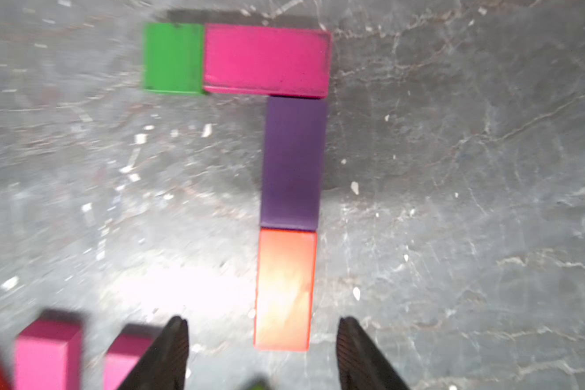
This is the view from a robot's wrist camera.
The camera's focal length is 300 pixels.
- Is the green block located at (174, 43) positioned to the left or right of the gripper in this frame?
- Easy: left.
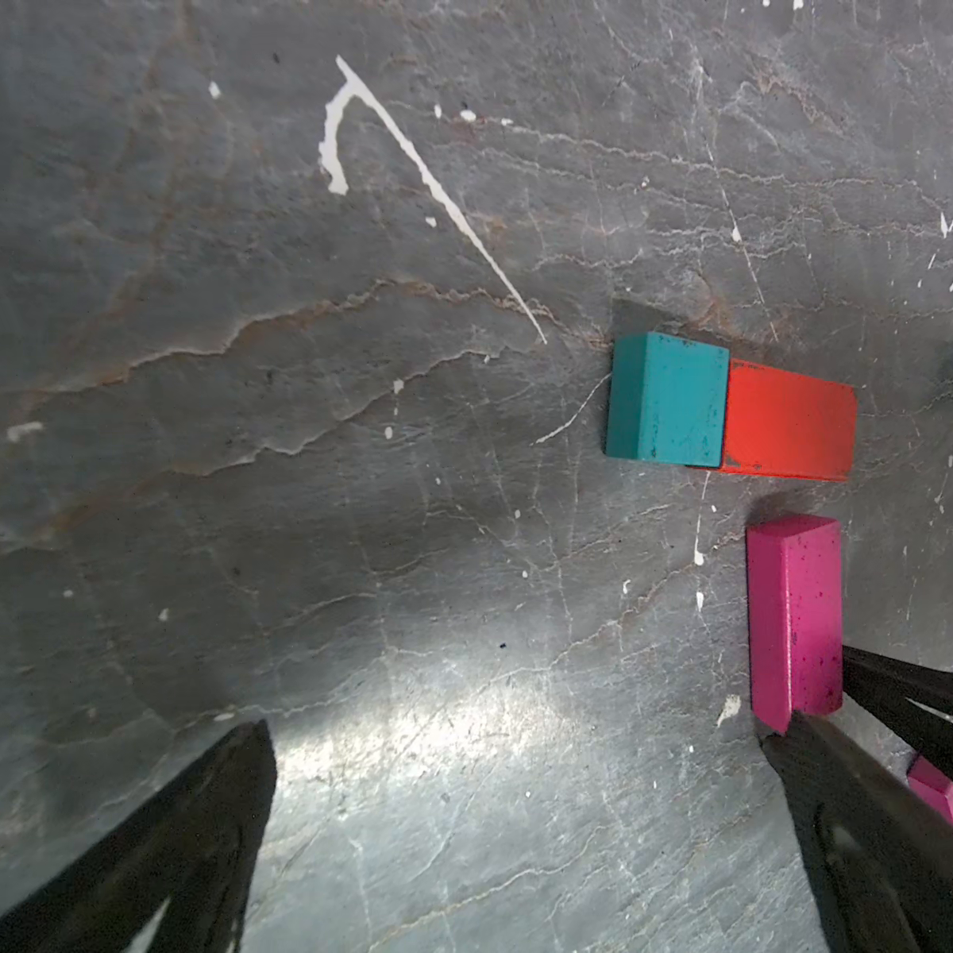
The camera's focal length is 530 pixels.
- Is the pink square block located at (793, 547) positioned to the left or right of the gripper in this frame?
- Easy: right.
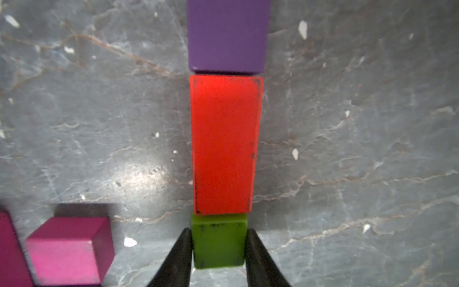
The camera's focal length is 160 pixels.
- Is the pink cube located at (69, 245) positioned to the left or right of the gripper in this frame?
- Easy: left.
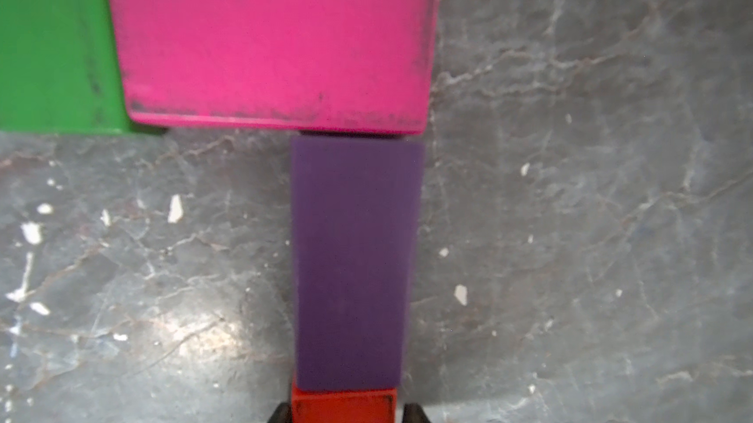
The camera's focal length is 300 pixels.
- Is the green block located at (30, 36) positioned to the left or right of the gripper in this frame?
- Easy: left.
